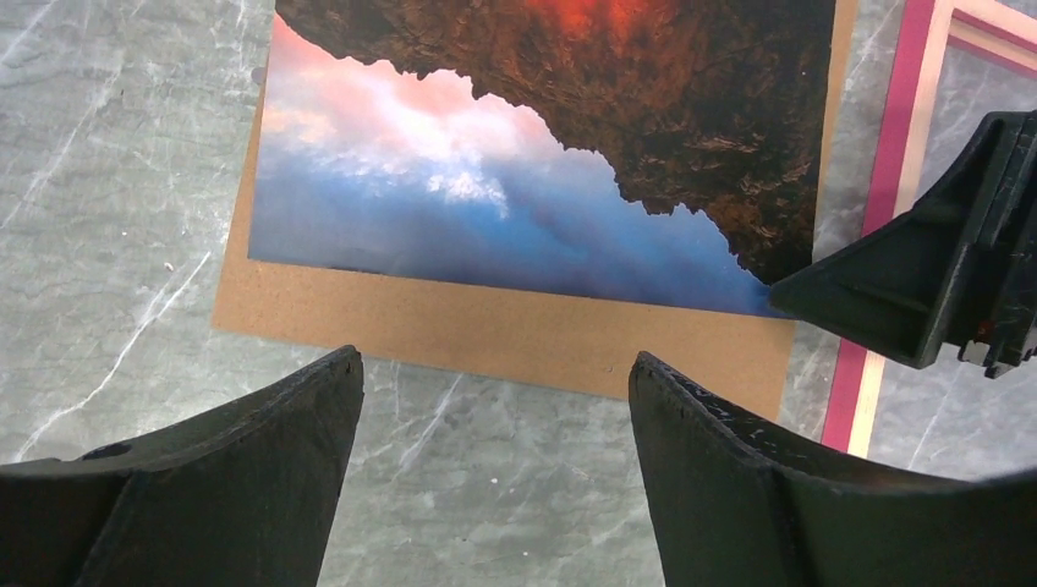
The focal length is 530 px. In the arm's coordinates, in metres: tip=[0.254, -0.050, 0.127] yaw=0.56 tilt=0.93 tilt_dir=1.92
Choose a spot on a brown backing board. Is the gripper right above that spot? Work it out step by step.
Brown backing board: at (542, 339)
Spot straight below the gripper: (442, 334)
Offset right in the picture ≈ 0.051 m
Offset up in the picture ≈ -0.003 m
Picture right, in the arm's axes = (cos(yaw), sin(yaw)) = (cos(0.56), sin(0.56)) = (0.847, 0.531)
Picture up, in the arm's axes = (-sin(yaw), cos(yaw)) = (-0.531, 0.847)
Move = offset right · picture right + offset up · picture up = 0.051 · (0.847, 0.531) + (-0.003) · (-0.531, 0.847) = (0.045, 0.025) m
Target = tip + move = (0.254, -0.050) + (0.045, 0.025) = (0.299, -0.025) m
Length of the move = √(0.045² + 0.025²) = 0.051 m
Lined up (within 0.02 m)? 0.051 ≥ 0.02, so no
